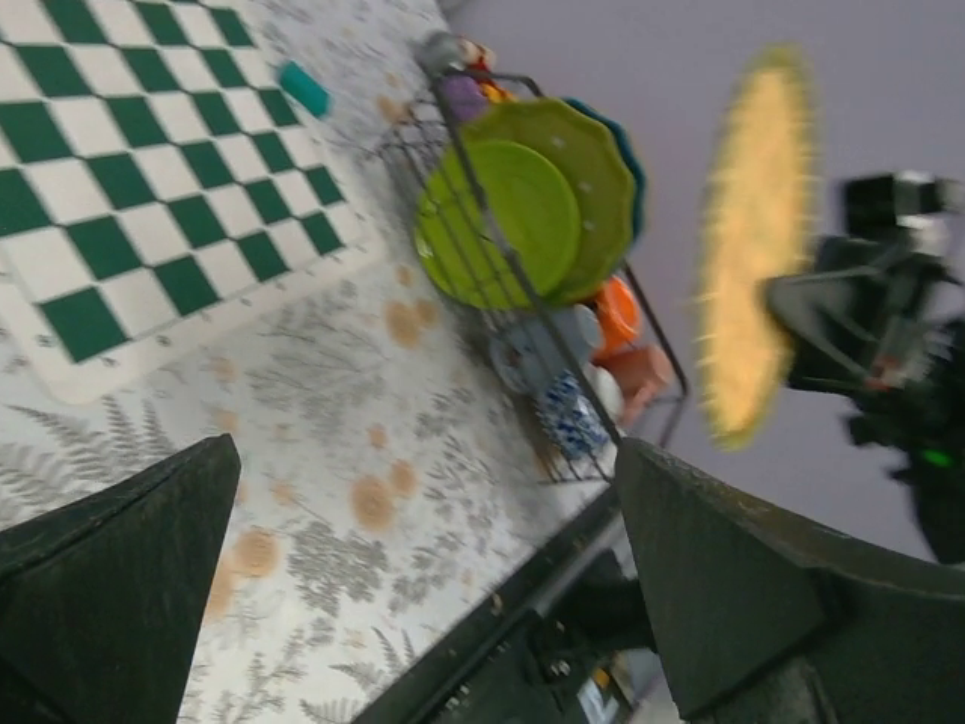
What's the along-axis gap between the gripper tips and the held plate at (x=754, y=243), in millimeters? The held plate at (x=754, y=243) lies ahead of the gripper tips, along the gripper axis, by 158 mm.
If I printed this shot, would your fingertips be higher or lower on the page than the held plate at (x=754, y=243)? In the shot, the fingertips appear lower than the held plate at (x=754, y=243).
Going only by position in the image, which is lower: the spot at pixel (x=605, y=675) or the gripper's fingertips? The spot at pixel (x=605, y=675) is lower in the image.
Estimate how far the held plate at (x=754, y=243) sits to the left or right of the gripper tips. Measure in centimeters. The left-right offset of the held plate at (x=754, y=243) with respect to the end effector is 15.4 cm right.
